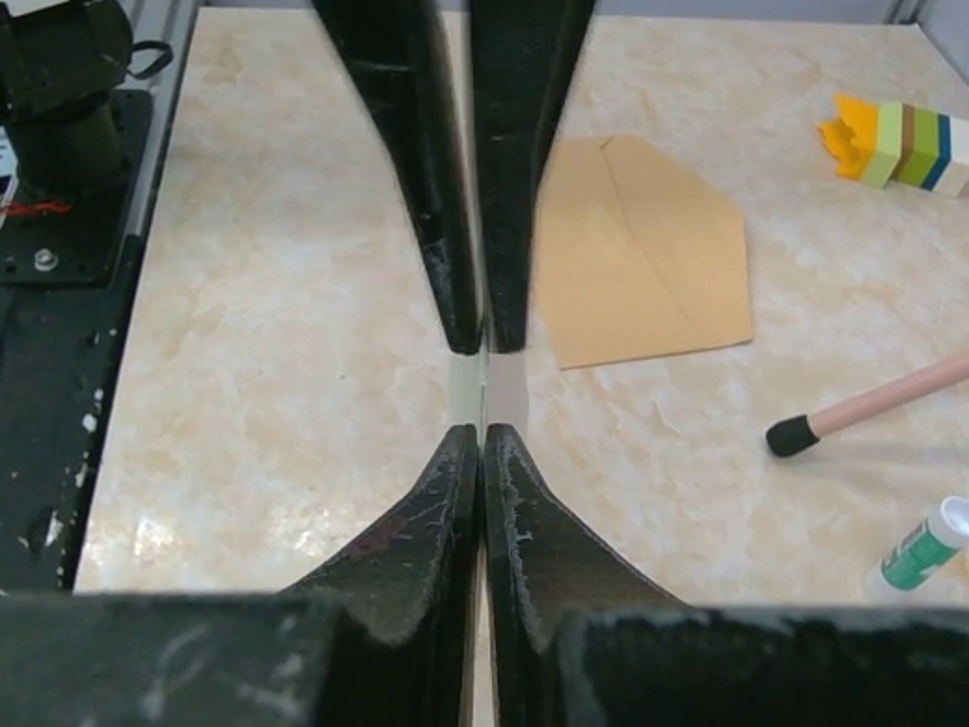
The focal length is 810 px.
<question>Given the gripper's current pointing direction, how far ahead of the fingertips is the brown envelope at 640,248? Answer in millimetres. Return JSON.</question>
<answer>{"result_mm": 326}</answer>
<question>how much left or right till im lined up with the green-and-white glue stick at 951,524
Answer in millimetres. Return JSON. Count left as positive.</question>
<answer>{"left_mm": -200}</answer>
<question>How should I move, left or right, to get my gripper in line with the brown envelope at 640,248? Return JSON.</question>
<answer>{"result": "right"}</answer>
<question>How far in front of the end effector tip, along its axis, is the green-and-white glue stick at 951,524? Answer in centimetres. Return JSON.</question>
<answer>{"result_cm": 8.1}</answer>
